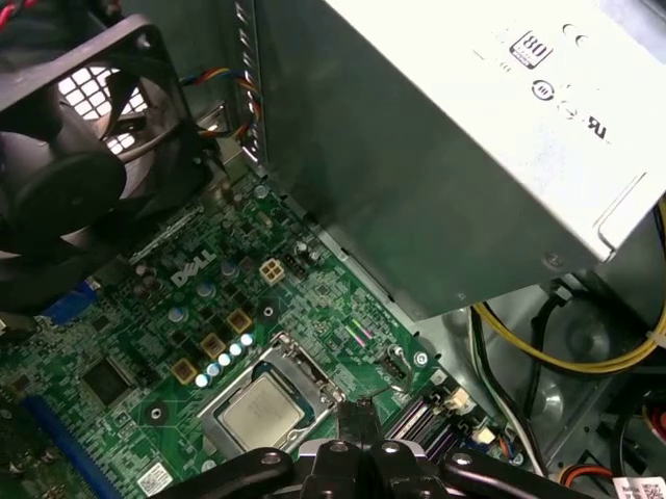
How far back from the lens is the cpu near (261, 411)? It's about 208 millimetres away.
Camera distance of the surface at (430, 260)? 172 millimetres from the camera.
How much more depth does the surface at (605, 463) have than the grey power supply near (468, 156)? That's about 119 millimetres.
